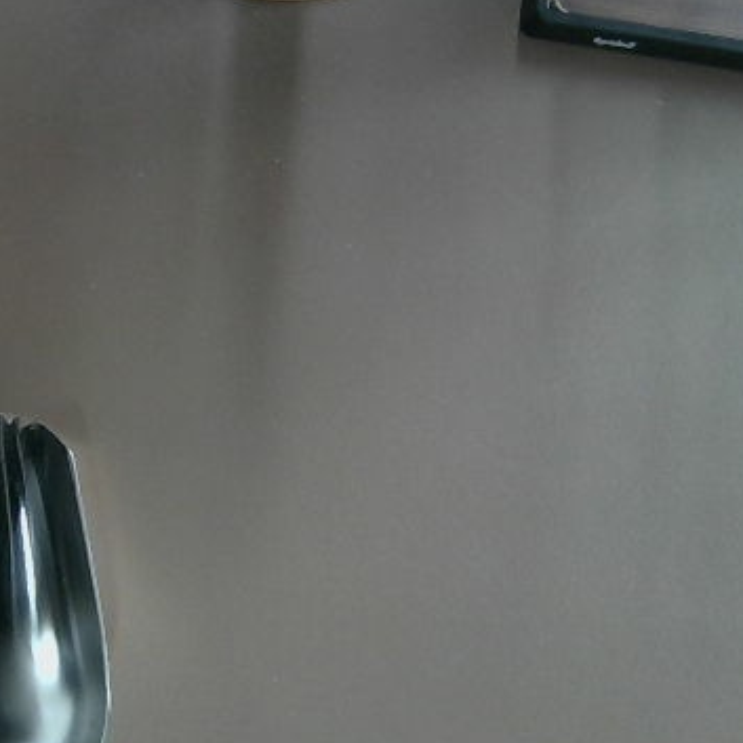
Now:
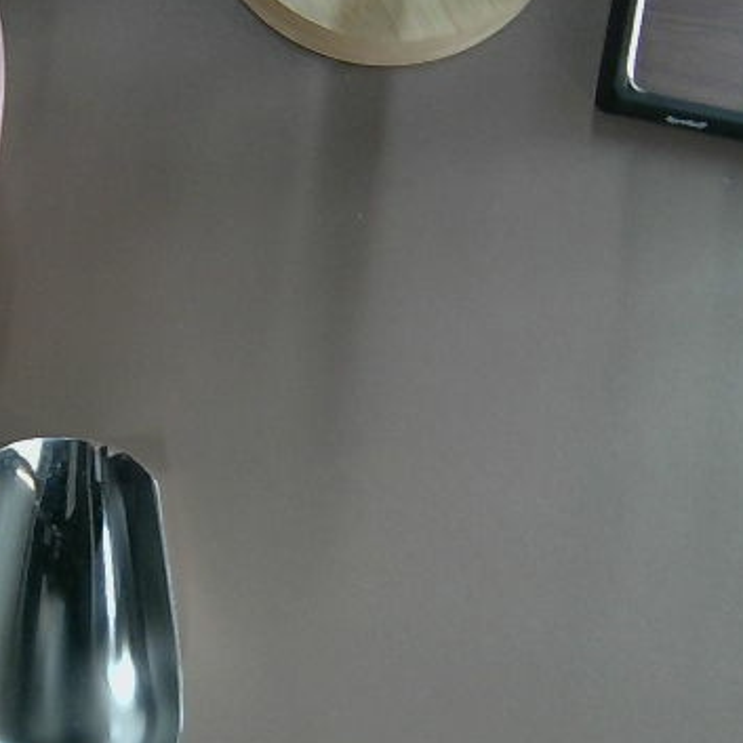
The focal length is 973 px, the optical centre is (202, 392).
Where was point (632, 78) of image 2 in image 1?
[557, 0]
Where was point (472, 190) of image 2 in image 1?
[394, 127]
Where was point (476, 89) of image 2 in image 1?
[393, 20]
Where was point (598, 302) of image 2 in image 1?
[531, 238]
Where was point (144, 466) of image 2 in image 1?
[58, 435]
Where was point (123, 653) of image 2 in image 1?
[45, 632]
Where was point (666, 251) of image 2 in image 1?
[599, 181]
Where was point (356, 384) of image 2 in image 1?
[282, 338]
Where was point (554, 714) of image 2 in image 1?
[504, 669]
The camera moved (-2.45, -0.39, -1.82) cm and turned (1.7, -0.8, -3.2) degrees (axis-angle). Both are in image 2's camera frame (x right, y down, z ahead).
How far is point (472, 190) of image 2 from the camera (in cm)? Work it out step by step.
In image 1: (394, 127)
Lens distortion: small
With the camera's turn undone = (394, 127) rotated by (-1.7, 0.8, 3.2) degrees = (420, 168)
Disparity in x = 420 − 472 = -52 px
Pixels from centre = 420 − 202 = 218 px
Depth = (focal length × move right − pixels from centre × move ahead) / disparity = (973 × (-2.45) − 218 × (-1.82)) / (-52) = (-2383.85 − (-396.76)) / (-52) = -1987.09 / (-52) = 38.2 cm
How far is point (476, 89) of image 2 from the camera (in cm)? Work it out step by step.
In image 1: (393, 20)
Lens distortion: small
With the camera's turn undone = (393, 20) rotated by (-1.7, 0.8, 3.2) degrees = (425, 63)
Disparity in x = 425 − 476 = -51 px
Pixels from centre = 425 − 202 = 223 px
Depth = (focal length × move right − pixels from centre × move ahead) / disparity = (973 × (-2.45) − 223 × (-1.82)) / (-51) = (-2383.85 − (-405.86)) / (-51) = -1977.99 / (-51) = 38.8 cm
